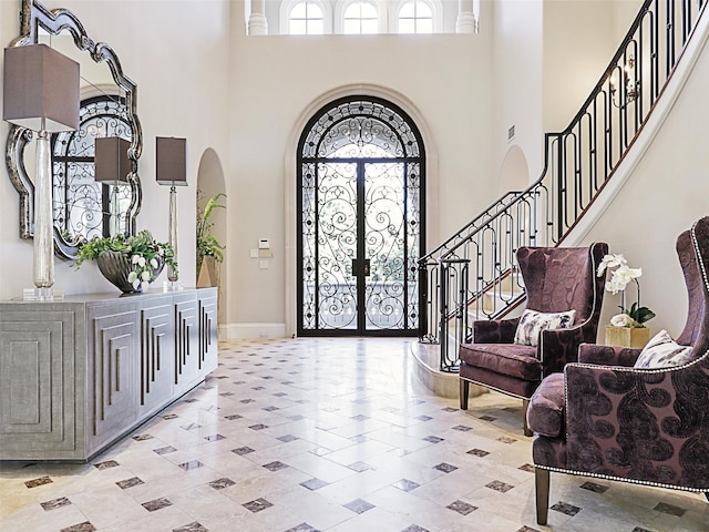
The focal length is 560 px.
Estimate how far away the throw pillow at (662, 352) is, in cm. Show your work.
Edges: (639, 354), (690, 353)
Physical size ≈ 21.6 cm
Apparent size = sqrt((690 - 639)^2 + (354 - 353)^2) = 51 px
Depth = focal length * physical size / apparent size = 560 * 21.6 / 51 = 237.2 cm
